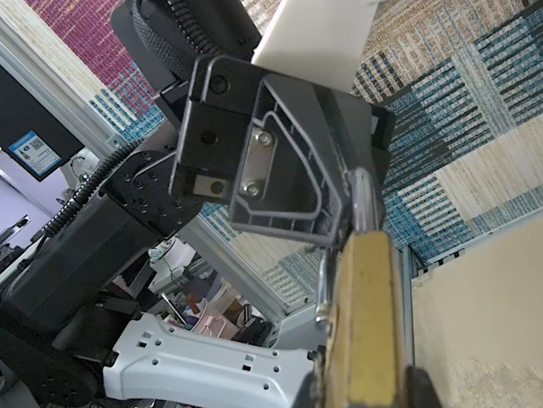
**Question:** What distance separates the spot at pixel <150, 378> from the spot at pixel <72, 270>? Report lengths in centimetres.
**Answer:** 13.1 centimeters

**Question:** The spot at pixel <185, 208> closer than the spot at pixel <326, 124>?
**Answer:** no

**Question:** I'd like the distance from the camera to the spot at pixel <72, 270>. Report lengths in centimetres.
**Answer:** 37.1 centimeters

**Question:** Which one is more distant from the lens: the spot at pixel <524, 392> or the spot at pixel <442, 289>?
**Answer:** the spot at pixel <442, 289>

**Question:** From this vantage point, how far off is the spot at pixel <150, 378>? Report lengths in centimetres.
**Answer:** 44.0 centimeters

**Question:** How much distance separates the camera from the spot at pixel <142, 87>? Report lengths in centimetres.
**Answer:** 66.7 centimeters

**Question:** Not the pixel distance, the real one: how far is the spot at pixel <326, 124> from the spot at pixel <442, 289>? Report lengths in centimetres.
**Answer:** 52.0 centimeters

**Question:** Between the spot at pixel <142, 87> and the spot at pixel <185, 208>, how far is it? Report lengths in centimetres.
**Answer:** 42.2 centimeters

